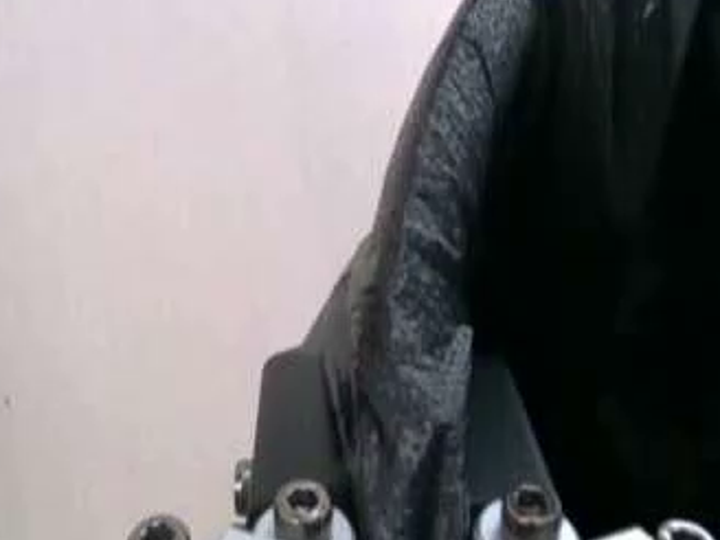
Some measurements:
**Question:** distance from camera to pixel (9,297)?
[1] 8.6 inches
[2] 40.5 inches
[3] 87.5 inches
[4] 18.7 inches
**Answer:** [4] 18.7 inches

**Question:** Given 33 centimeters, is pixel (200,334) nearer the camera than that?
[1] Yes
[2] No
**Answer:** [2] No

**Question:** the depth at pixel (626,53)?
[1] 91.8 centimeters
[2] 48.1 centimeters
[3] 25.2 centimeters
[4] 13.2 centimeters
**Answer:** [4] 13.2 centimeters

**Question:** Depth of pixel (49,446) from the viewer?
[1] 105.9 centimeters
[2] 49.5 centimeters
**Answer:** [2] 49.5 centimeters

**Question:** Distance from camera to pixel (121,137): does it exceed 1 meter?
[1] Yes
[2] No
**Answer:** [2] No

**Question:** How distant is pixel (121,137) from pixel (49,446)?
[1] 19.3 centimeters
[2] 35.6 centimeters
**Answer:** [1] 19.3 centimeters

